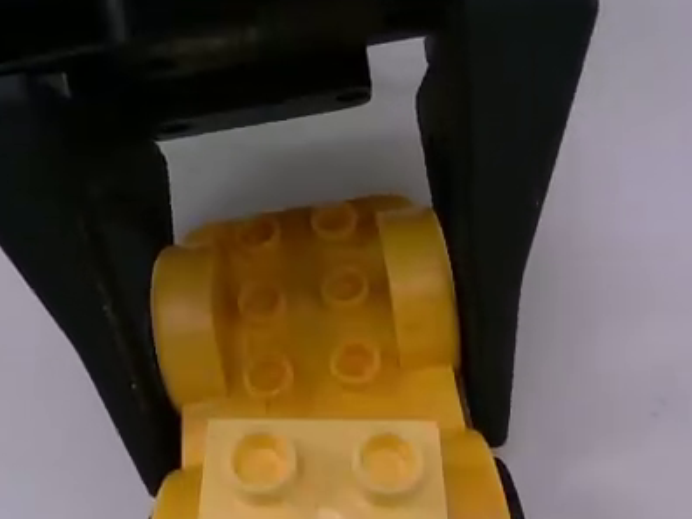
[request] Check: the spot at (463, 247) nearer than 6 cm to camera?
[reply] No
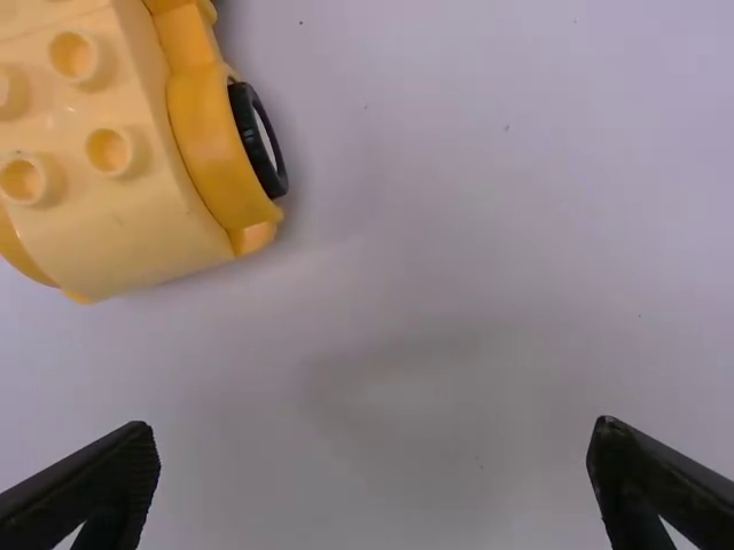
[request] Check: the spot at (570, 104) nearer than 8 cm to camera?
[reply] No
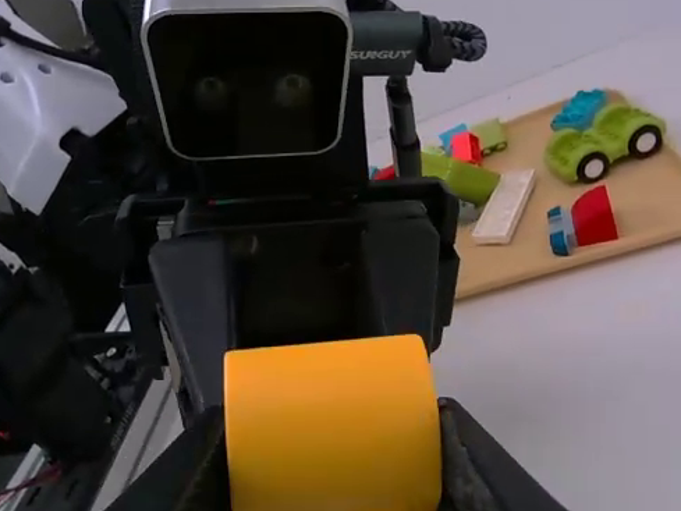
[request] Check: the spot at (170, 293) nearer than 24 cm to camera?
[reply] Yes
